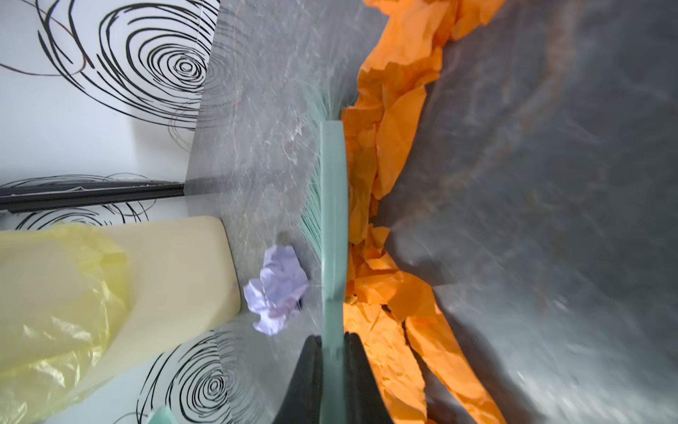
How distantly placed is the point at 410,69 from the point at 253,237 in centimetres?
27.2

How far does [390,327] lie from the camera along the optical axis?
0.439 ft

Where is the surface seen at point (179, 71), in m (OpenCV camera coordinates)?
(-0.272, -0.234, 0.424)

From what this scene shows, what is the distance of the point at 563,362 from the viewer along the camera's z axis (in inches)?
3.50

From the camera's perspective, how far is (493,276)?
0.10 m

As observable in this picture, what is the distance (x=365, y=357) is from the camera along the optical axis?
0.256 feet

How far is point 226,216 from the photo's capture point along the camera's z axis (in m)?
0.40

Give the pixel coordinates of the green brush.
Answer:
(333, 220)

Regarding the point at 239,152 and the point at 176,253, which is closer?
the point at 239,152

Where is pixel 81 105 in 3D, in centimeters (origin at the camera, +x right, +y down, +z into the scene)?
(-45.5, -18.1, 43.0)

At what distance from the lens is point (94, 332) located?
274mm

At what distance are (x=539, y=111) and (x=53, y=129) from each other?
0.73 m

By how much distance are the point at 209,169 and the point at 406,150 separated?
0.42 metres

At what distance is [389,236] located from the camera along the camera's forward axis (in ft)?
0.47

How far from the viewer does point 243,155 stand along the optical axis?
31.0 centimetres

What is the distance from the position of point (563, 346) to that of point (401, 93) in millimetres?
118

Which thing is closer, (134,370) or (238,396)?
(238,396)

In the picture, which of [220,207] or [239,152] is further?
[220,207]

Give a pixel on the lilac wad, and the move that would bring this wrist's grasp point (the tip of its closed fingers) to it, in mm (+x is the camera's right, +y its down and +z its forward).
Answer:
(277, 286), offset (-47, 11, 115)
